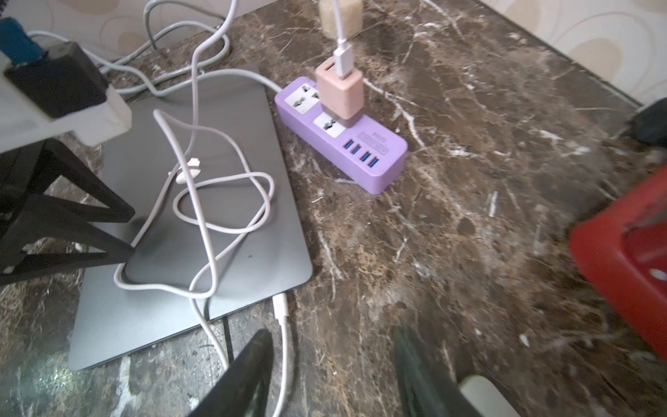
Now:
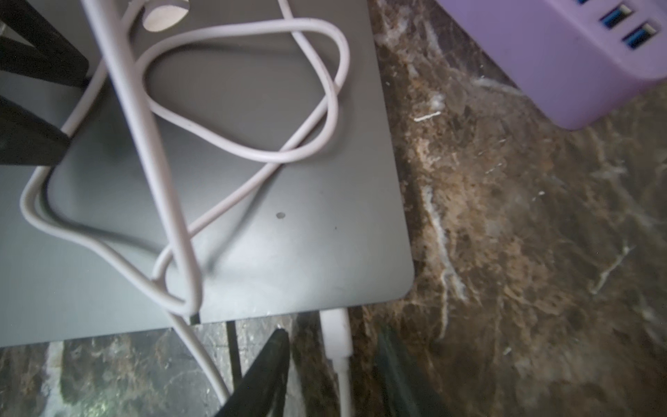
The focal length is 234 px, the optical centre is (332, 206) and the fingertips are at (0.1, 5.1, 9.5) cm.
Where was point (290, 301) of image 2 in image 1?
[258, 295]
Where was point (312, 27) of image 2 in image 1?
[258, 175]
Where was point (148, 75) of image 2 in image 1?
[179, 204]
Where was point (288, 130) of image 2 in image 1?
[249, 218]
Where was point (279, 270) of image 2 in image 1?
[251, 282]
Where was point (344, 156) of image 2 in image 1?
[276, 224]
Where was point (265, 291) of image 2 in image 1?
[244, 293]
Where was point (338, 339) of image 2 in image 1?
[281, 308]
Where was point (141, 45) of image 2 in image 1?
[175, 191]
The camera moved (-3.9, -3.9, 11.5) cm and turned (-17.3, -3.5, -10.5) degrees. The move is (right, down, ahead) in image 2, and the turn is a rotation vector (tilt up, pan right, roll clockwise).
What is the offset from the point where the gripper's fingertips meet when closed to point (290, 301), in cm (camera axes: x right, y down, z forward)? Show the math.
Match in image 1: (258, 295)
Lens distortion: small
With the camera's turn undone = (258, 295) rotated by (17.3, 3.5, 10.5) degrees = (269, 208)
Shift in y = 208 − 301 = -93 px
Pixels from centre = 208 − 206 = 2 px
Depth = (focal length × move down − pixels from centre × move ahead) ÷ shift = (234 × (-3.9) − 2 × 11.5) ÷ (-93) = (-912.6 − 23) ÷ (-93) = -935.6 ÷ (-93) = 10.1 cm
Right of the camera ≈ -1.8 cm
Down from the camera ≈ 3.8 cm
From the fingertips = (right, down, depth) − fingertips = (-1.8, 3.8, 10.1) − (0.1, 5.1, 9.5) = (-1.9, -1.3, 0.6) cm
Would the fingertips close on that exact spot? maybe
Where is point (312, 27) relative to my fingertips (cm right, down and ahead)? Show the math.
Match in image 1: (258, 175)
Lens distortion: small, but non-square pixels can throw off triangulation
Depth by eye ≈ 9.8 cm
Right of the camera ≈ -0.8 cm
Down from the camera ≈ -7.0 cm
From the fingertips = (right, down, depth) − fingertips = (-0.8, -7.0, 9.8) − (0.1, 5.1, 9.5) = (-0.9, -12.1, 0.3) cm
Would the fingertips close on that exact spot? no
